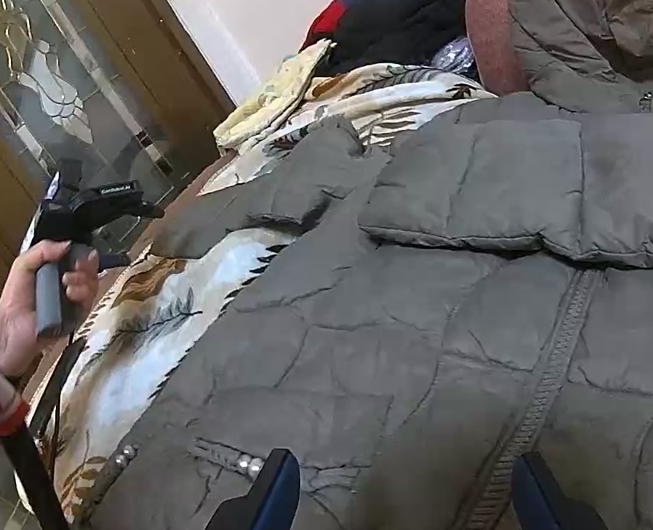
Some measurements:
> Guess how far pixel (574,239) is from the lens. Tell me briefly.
Around 7.8 in.
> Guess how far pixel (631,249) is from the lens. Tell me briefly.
Around 6.9 in.
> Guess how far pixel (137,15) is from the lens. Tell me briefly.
Around 42.1 in.
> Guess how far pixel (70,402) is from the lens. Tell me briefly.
Around 18.7 in.
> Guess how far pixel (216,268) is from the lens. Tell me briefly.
Around 17.1 in.
